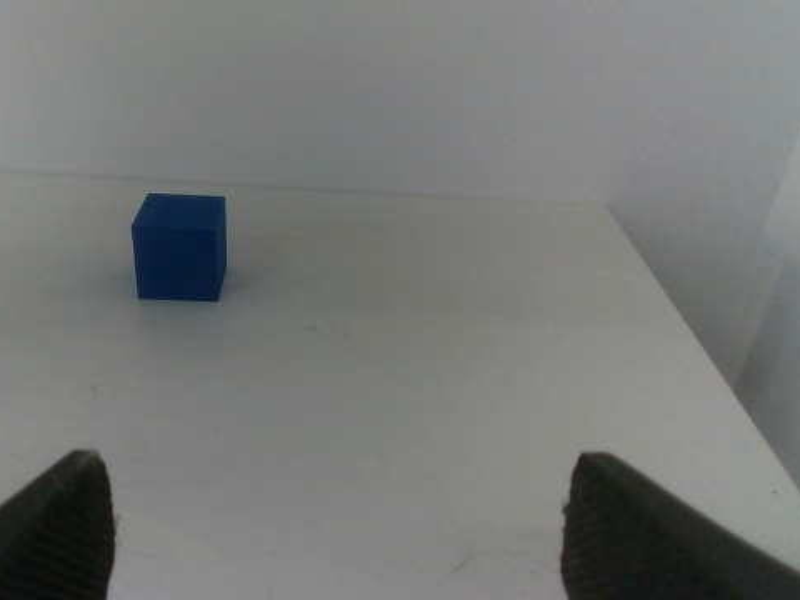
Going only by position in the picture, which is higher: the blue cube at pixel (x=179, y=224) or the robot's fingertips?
the blue cube at pixel (x=179, y=224)
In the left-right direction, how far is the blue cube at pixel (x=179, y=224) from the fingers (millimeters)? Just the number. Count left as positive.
80
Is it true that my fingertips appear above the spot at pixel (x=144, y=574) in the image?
yes
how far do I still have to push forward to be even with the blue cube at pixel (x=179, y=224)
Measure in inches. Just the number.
13.2
